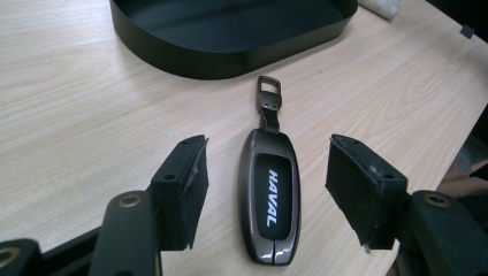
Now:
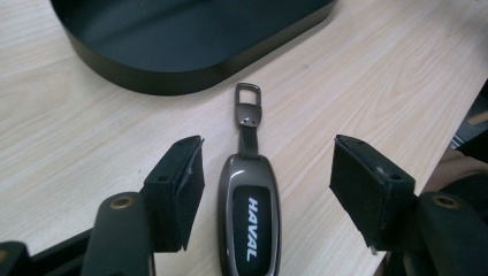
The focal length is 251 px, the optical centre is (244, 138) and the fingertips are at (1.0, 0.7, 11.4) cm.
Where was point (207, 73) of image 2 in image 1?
[232, 61]
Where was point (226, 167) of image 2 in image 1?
[249, 139]
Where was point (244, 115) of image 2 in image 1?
[266, 100]
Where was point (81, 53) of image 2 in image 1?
[120, 31]
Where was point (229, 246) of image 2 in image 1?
[251, 209]
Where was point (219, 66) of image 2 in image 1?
[243, 56]
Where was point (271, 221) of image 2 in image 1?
[291, 192]
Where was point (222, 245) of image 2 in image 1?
[244, 208]
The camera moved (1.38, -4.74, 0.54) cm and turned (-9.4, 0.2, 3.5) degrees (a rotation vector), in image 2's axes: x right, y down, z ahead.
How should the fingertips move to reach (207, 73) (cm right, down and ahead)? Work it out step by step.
In image 1: (232, 61)
Lens distortion: small
Without the rotation = (232, 61) rotated by (9.4, -0.2, -3.5) degrees = (224, 14)
Disparity in y = 14 - 73 = -59 px
Pixels from centre = 14 - 138 = -124 px
Depth = (focal length * move down - pixels from centre * move ahead) / disparity = (251 * (-4.74) - (-124) * 0.54) / (-59) = (-1189.74 - (-66.96)) / (-59) = -1122.78 / (-59) = 19.0 cm
Right of the camera = (x - centre x) * depth / focal length = (207 - 244) * 19.0 / 251 = -2.8 cm
Down from the camera = (y - centre y) * depth / focal length = (73 - 138) * 19.0 / 251 = -4.9 cm
From the fingertips = (right, down, depth) - fingertips = (-2.8, -4.9, 19.0) - (1.0, 0.7, 11.4) = (-3.8, -5.6, 7.6) cm
If I closed now, would that point be between the fingertips? no
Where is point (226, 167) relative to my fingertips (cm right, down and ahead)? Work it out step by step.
In image 1: (249, 139)
Lens distortion: small
Without the rotation = (249, 139) rotated by (9.4, -0.2, -3.5) degrees = (247, 97)
Disparity in y = 97 - 167 = -70 px
Pixels from centre = 97 - 138 = -41 px
Depth = (focal length * move down - pixels from centre * move ahead) / disparity = (251 * (-4.74) - (-41) * 0.54) / (-70) = (-1189.74 - (-22.14)) / (-70) = -1167.6 / (-70) = 16.7 cm
Right of the camera = (x - centre x) * depth / focal length = (226 - 244) * 16.7 / 251 = -1.2 cm
Down from the camera = (y - centre y) * depth / focal length = (167 - 138) * 16.7 / 251 = 1.9 cm
From the fingertips = (right, down, depth) - fingertips = (-1.2, 1.9, 16.7) - (1.0, 0.7, 11.4) = (-2.2, 1.2, 5.3) cm
If I closed now, would that point be between the fingertips? no
